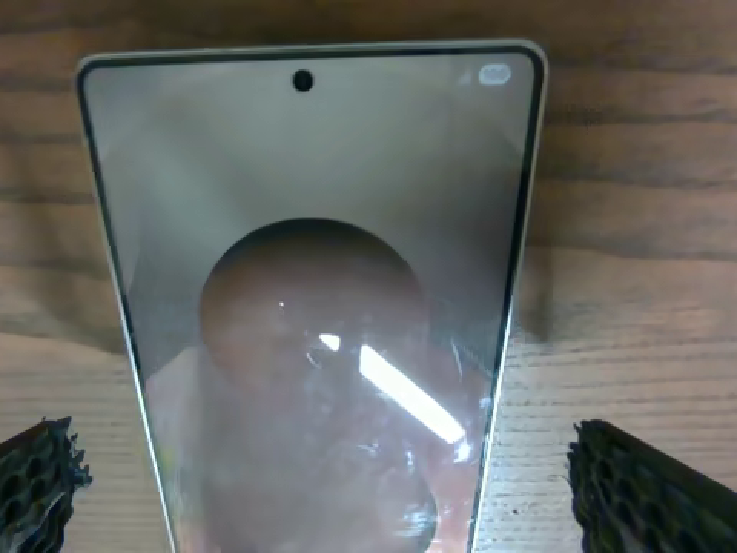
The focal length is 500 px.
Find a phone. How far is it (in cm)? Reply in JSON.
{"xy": [312, 169], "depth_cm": 8.5}
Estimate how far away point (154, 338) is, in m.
0.103
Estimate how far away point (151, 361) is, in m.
0.105
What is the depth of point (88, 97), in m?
0.082
